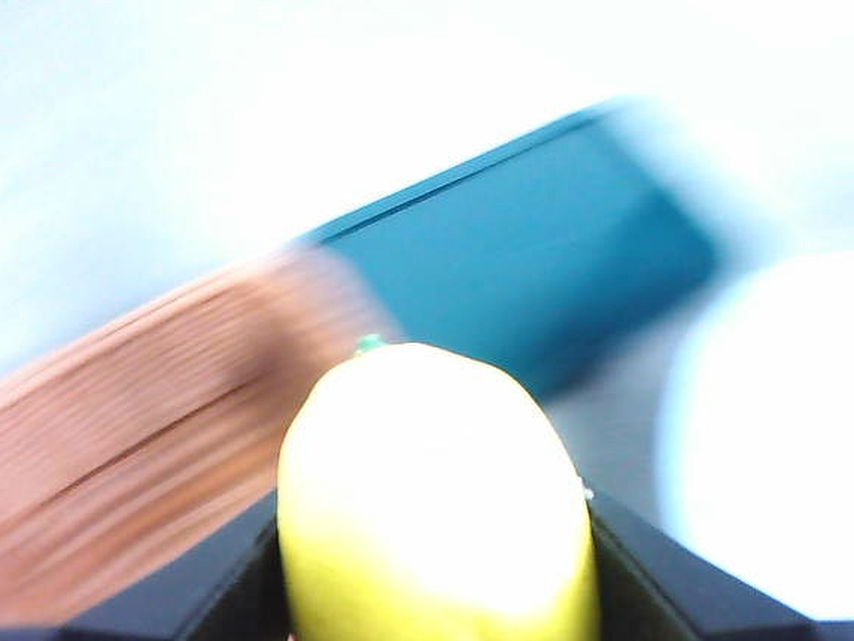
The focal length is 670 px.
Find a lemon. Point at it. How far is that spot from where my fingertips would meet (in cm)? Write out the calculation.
Where the fingertips would meet: pixel (435, 495), depth ~ 13.3 cm
Lemon: pixel (435, 544), depth ~ 9.6 cm
Forward = object depth - fingertip depth = 9.6 - 13.3 = -3.7 cm
Right of the fingertips ~ 0.0 cm
Down from the fingertips ~ 0.0 cm
Distance = sqrt(forward**2 + right**2 + down**2) = sqrt((-3.7)**2 + 0.0**2 + 0.0**2) = 3.7 cm
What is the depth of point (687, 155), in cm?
47.1
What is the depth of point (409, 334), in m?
0.384
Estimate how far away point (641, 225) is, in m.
0.439
